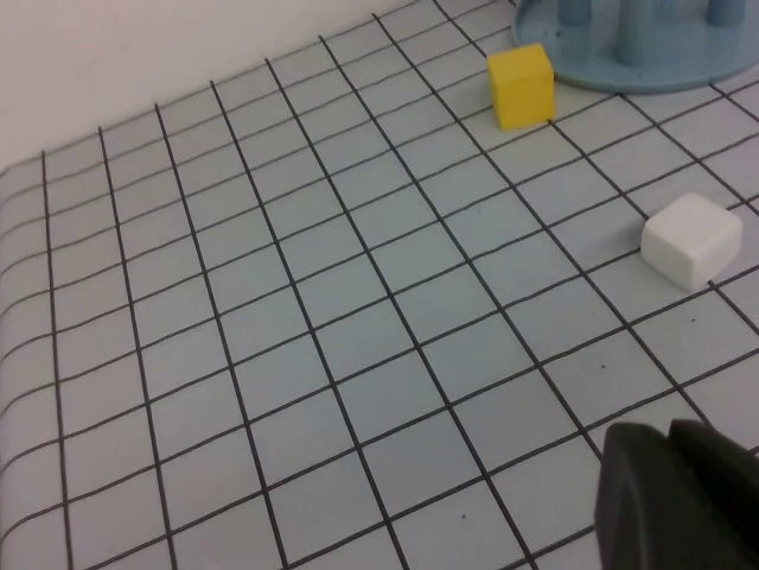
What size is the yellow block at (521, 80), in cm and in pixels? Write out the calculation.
Physical size ~ 5.1 cm
Edge pixels: (516, 49), (530, 124)
Apparent size = sqrt((530 - 516)**2 + (124 - 49)**2) = 76 px
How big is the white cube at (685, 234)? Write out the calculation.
Physical size ~ 4.5 cm
Edge pixels: (656, 214), (727, 264)
Apparent size = sqrt((727 - 656)**2 + (264 - 214)**2) = 87 px
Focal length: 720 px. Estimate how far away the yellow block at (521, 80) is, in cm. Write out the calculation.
Depth = focal length * physical size / apparent size = 720 * 5.1 / 76 = 48.3 cm
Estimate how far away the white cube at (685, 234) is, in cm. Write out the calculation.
Depth = focal length * physical size / apparent size = 720 * 4.5 / 87 = 37.2 cm
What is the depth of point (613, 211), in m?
0.437
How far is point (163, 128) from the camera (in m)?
0.613
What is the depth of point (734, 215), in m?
0.382
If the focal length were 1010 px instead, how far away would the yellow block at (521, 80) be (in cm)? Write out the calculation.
Depth = focal length * physical size / apparent size = 1010 * 5.1 / 76 = 67.8 cm
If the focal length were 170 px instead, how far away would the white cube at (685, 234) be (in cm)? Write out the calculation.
Depth = focal length * physical size / apparent size = 170 * 4.5 / 87 = 8.8 cm
